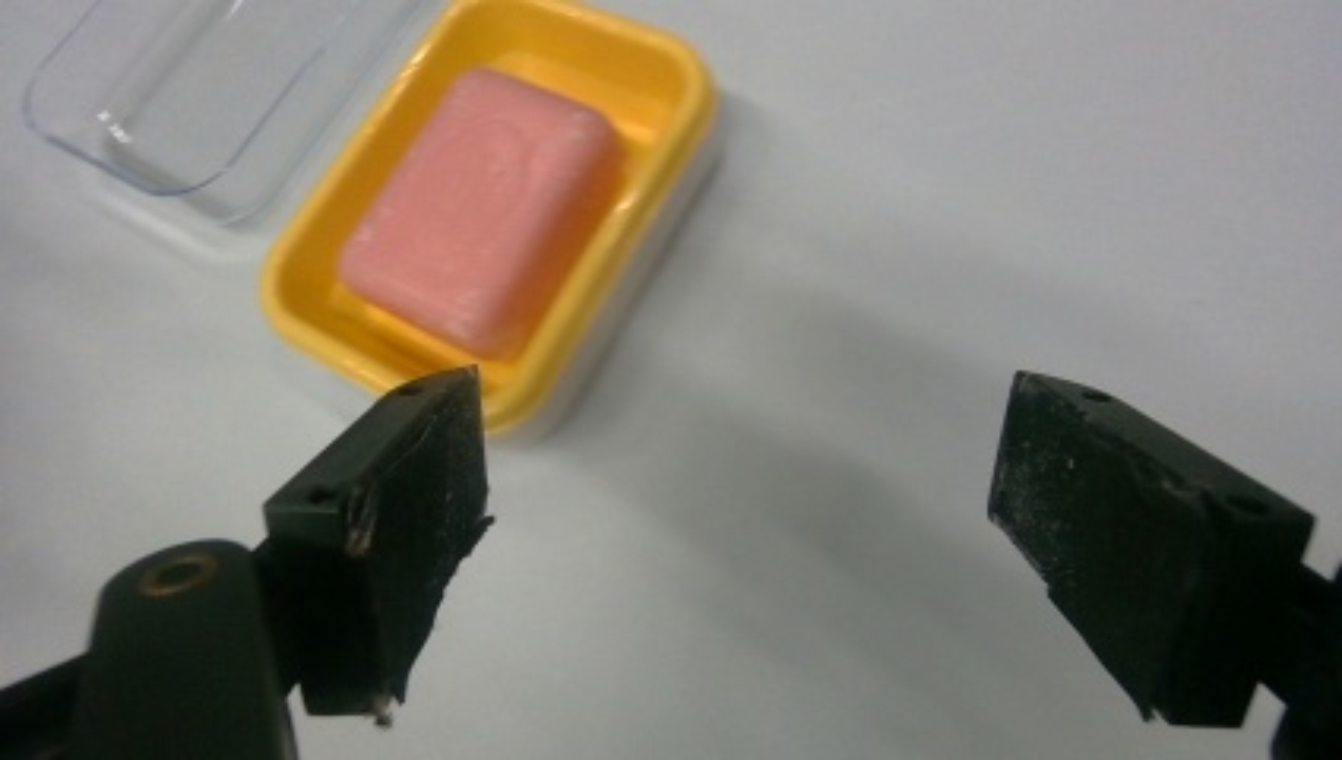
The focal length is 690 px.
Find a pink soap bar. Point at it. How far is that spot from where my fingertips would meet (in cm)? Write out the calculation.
Where the fingertips would meet: pixel (724, 419), depth ≈ 11.2 cm
Pink soap bar: pixel (466, 239), depth ≈ 18.2 cm
Forward = object depth - fingertip depth = 18.2 - 11.2 = 7.0 cm
Right of the fingertips ≈ -6.3 cm
Down from the fingertips ≈ -4.4 cm
Straight-line distance = sqrt(forward^2 + right^2 + down^2) = sqrt(7.0^2 + (-6.3)^2 + (-4.4)^2) = 10.4 cm
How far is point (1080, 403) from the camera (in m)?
0.084
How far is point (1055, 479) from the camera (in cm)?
8.6
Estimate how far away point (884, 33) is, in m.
0.234
